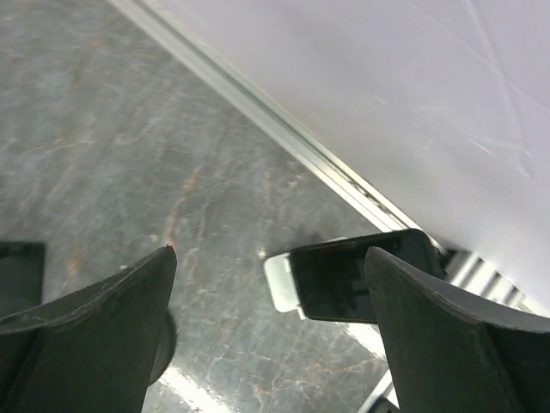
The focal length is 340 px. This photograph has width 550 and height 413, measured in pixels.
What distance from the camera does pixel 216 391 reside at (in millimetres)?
387

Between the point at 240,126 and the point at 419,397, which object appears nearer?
the point at 419,397

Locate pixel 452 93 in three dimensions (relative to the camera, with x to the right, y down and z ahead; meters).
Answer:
(0.125, -0.080, 0.233)

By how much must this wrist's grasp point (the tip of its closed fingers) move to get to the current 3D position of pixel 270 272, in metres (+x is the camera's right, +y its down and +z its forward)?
(-0.002, 0.056, 0.249)

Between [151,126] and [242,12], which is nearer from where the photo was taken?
[242,12]

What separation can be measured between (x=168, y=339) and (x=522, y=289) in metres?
0.439

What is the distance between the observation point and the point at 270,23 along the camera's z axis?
0.308 meters

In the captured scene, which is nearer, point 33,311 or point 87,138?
point 33,311

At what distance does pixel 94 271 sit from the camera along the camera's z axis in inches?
15.18

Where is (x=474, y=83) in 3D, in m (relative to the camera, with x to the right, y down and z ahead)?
(0.129, -0.080, 0.214)

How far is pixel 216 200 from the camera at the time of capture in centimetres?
40.6

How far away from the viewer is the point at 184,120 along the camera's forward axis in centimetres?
41.1

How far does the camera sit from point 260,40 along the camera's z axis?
343mm

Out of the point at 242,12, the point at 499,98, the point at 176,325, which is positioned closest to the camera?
the point at 499,98

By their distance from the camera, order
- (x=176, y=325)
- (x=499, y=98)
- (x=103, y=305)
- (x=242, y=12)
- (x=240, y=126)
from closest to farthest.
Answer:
1. (x=103, y=305)
2. (x=499, y=98)
3. (x=242, y=12)
4. (x=176, y=325)
5. (x=240, y=126)

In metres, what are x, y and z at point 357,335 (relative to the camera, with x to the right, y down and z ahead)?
(0.102, 0.156, 0.408)

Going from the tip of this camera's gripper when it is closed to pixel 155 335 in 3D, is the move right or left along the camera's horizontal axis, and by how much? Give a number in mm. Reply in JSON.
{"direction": "left", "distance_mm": 42}

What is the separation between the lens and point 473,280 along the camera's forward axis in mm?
426

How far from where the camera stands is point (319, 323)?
40.5 centimetres

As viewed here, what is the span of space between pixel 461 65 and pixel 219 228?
0.290 meters

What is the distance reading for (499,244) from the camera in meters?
0.364

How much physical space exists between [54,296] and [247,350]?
23.0 centimetres

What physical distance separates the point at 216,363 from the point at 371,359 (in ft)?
0.615

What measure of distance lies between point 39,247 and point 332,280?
330 millimetres

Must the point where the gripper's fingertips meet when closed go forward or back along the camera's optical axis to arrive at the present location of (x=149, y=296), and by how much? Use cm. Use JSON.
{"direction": "back", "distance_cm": 3.1}

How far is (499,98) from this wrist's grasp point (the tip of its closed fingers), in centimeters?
18.1

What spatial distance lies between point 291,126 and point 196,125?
0.119 m
